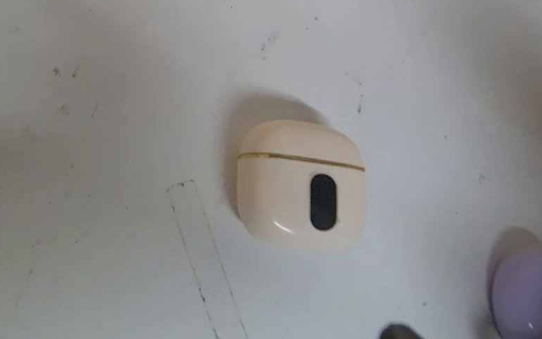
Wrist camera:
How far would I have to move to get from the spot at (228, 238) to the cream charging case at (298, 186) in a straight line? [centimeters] Around 3.3 cm.
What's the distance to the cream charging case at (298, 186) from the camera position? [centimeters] Around 18.1 cm.
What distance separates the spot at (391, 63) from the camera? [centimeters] Around 24.9 cm.
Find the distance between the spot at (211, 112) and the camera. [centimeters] Around 18.8 cm.
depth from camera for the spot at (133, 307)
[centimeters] Around 16.3 cm.
